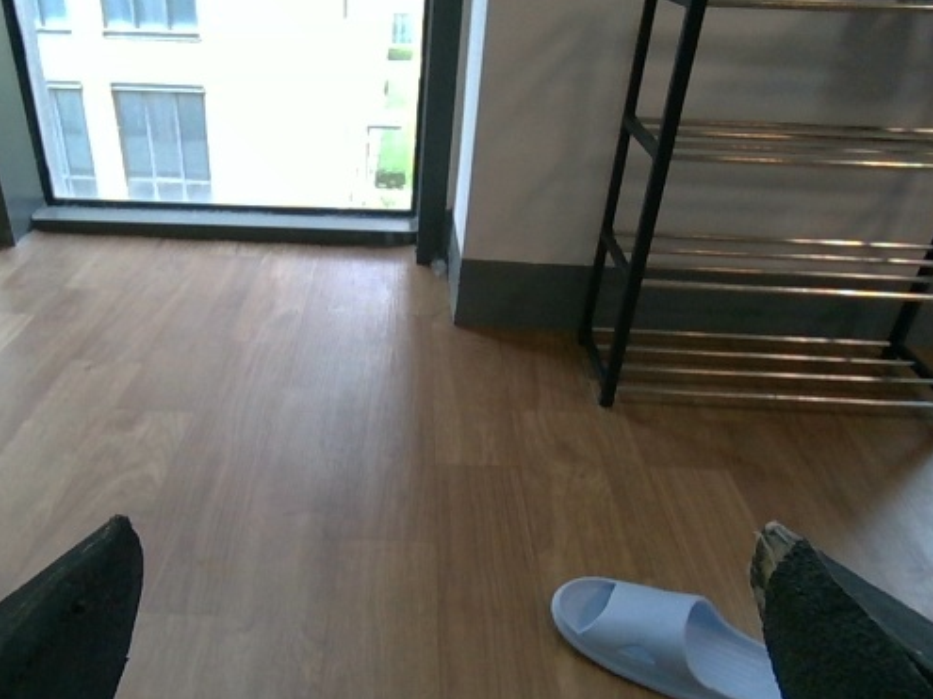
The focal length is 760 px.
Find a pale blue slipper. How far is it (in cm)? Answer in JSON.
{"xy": [664, 639], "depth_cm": 64.9}
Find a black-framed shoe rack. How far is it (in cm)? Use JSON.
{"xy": [802, 370], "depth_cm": 113.2}
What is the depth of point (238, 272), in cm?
139.5
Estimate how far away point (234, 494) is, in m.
0.88
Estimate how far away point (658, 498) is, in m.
0.88
